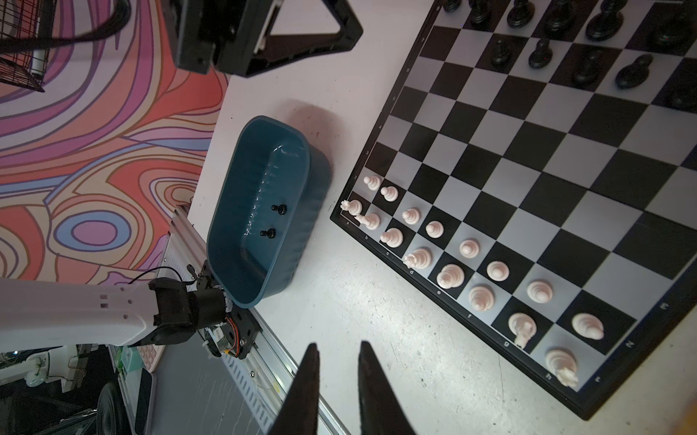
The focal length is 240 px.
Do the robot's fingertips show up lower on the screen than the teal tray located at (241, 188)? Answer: yes
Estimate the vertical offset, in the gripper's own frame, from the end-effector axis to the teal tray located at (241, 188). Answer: 6.0cm down
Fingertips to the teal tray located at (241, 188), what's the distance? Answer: 37.1cm
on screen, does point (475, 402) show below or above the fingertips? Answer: below
